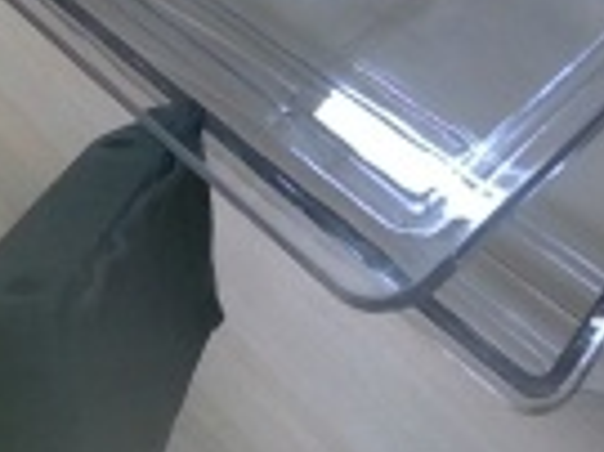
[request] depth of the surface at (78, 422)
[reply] Depth: 7.4 centimetres.
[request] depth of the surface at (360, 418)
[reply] Depth: 20.0 centimetres.
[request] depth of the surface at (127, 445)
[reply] Depth: 8.3 centimetres.
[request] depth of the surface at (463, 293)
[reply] Depth: 20.9 centimetres.
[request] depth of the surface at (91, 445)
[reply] Depth: 7.6 centimetres.
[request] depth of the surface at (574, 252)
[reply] Depth: 20.7 centimetres.
